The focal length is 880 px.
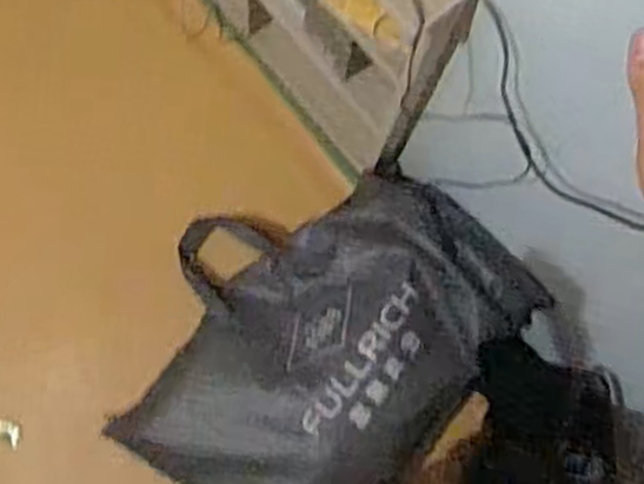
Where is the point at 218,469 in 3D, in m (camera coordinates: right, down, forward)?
(-0.180, 0.391, 1.543)

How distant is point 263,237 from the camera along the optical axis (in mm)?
1585

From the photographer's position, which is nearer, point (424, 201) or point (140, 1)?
point (424, 201)

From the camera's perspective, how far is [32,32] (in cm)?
180.7

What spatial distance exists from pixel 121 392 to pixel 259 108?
0.622 m

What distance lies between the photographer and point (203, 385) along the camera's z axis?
156.6 centimetres

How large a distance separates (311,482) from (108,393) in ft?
1.337

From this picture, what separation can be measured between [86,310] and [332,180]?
21.21 inches

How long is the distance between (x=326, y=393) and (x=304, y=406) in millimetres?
43

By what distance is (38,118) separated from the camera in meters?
1.859

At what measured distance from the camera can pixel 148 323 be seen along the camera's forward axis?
1598mm

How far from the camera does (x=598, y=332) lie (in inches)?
56.52

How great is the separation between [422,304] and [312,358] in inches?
8.18

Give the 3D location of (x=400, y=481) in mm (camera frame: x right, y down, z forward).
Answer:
(131, 399, 1512)

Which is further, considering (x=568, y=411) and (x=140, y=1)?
(x=140, y=1)

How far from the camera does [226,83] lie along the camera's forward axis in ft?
5.866

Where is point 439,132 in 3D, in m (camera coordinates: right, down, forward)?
(0.201, -0.188, 1.504)

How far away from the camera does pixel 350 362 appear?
1.479m

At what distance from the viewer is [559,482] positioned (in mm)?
1501

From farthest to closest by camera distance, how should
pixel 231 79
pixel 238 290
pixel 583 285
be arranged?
pixel 231 79, pixel 238 290, pixel 583 285

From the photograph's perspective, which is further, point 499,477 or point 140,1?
point 140,1

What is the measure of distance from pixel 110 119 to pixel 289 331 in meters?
0.657

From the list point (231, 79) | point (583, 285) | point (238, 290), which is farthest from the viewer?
point (231, 79)
